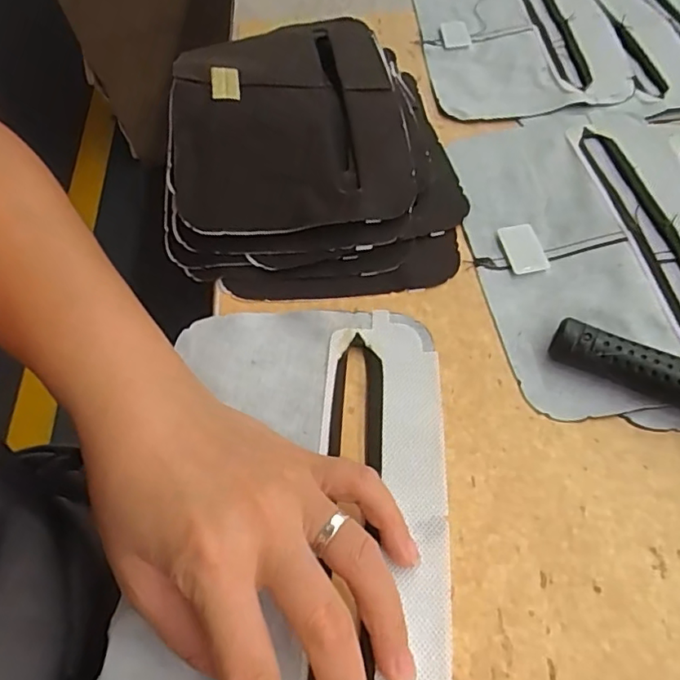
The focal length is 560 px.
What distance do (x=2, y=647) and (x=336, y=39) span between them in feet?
1.247

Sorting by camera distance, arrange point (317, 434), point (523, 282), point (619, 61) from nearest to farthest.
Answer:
point (317, 434) → point (523, 282) → point (619, 61)

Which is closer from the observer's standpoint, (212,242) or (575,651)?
(575,651)

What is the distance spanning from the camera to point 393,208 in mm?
296

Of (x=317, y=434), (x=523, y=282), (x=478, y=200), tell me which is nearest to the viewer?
(x=317, y=434)

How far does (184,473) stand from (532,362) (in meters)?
0.162

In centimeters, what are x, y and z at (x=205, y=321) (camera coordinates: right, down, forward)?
(-6.8, -1.0, 28.5)

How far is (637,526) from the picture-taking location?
0.218m

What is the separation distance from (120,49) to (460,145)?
43.62 inches

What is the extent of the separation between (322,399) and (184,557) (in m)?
0.097

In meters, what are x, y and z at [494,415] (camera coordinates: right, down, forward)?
(0.069, 0.034, 0.249)

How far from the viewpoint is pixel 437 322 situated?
10.97 inches

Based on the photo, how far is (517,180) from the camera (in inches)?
12.61

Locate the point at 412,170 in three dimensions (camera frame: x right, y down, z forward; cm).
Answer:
(4.0, -9.4, 30.7)

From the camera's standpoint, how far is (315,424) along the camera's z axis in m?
0.253

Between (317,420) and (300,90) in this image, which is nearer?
(317,420)

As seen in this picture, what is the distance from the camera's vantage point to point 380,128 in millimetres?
320

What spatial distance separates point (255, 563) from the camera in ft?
0.590

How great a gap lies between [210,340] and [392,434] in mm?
100

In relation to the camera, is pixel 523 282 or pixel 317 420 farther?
pixel 523 282

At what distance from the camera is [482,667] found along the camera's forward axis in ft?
0.656

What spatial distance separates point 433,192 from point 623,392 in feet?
0.467

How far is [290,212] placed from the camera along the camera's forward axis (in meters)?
0.296
